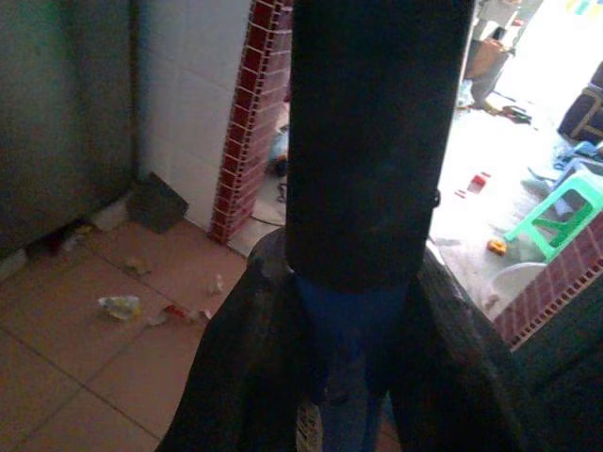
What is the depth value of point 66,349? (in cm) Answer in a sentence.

Looking through the camera, point 66,349 is about 85.1 centimeters away.

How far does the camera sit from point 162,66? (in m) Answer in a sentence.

Measured from the camera, point 162,66 is 1.035 meters away.

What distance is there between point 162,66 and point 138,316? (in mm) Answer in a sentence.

The straight-line distance between point 162,66 and point 138,316 is 665 millimeters.

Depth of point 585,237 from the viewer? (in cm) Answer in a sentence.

Point 585,237 lies at roughly 95.8 centimeters from the camera.

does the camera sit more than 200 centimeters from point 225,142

no

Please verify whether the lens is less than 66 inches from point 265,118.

yes

